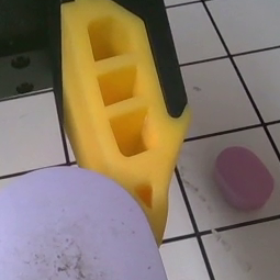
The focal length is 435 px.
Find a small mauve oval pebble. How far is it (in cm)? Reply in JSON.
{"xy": [243, 177], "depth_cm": 38.0}
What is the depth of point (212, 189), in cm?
40.3
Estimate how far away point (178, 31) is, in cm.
51.3
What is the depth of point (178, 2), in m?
0.539
